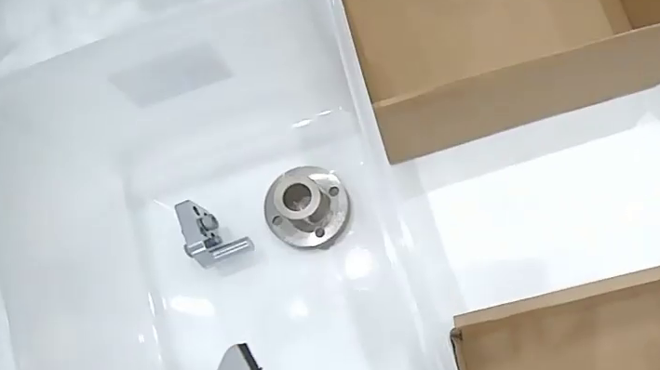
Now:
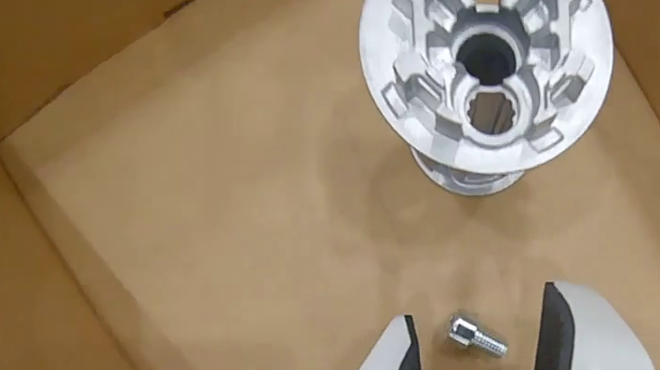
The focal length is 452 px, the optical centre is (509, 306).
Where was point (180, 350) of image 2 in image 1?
out of view
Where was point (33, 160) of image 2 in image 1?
[482, 342]
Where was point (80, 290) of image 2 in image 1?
out of view
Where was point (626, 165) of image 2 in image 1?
out of view
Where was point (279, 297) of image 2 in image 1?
out of view
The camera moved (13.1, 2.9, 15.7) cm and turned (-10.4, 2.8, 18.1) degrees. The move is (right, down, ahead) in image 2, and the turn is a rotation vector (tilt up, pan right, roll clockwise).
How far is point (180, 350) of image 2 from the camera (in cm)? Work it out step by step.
In image 1: out of view, so can't triangulate
Depth by eye ≈ 15.1 cm
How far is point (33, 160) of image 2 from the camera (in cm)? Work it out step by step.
In image 1: (482, 342)
Lens distortion: too large to triangulate
Depth by eye ≈ 13.9 cm
